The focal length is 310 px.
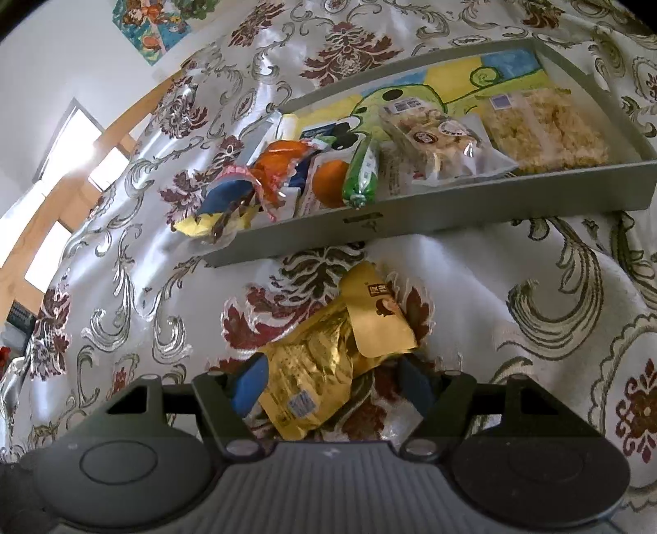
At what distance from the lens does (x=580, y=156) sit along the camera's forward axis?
0.403 ft

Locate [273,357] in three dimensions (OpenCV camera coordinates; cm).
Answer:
(-3.6, 4.3, 17.8)

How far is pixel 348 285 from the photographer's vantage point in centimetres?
18.3

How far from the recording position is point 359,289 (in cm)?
17.7

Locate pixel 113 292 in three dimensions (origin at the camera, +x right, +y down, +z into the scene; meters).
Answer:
(-0.238, 0.007, 0.268)

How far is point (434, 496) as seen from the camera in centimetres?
4.1

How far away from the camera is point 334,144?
0.291m

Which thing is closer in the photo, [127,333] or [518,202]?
[518,202]

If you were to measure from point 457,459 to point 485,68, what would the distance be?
36.2 centimetres

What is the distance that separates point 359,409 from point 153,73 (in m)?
1.407

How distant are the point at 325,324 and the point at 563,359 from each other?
13.2 cm

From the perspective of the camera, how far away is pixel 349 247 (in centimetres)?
20.5

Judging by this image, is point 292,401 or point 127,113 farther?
point 127,113

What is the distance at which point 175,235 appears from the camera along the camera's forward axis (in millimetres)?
313

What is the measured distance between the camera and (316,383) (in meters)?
0.156

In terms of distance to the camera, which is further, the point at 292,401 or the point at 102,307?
the point at 102,307

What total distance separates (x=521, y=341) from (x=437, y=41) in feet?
1.486

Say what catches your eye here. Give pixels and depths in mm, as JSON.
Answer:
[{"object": "shallow grey rectangular tray", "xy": [411, 214], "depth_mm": 164}, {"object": "green sausage-shaped pack", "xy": [361, 173], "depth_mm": 147}, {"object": "orange packet", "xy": [283, 160], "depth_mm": 244}, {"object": "crumpled gold foil snack bag", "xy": [312, 370], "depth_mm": 162}]
